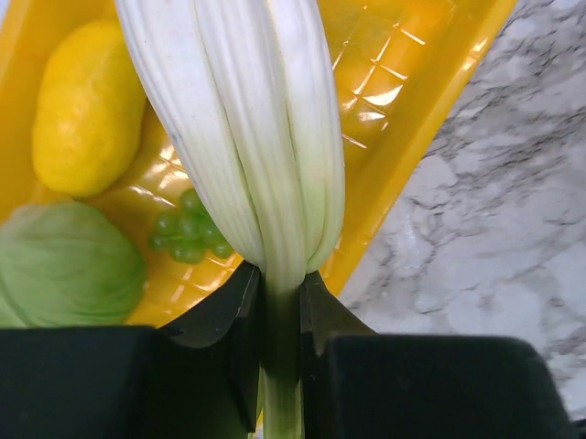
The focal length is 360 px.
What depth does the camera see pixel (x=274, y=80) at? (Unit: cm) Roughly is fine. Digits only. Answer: 11
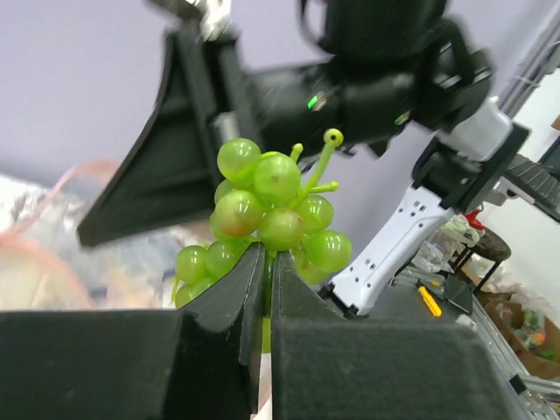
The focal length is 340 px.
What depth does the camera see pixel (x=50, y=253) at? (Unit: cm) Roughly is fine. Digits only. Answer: 52
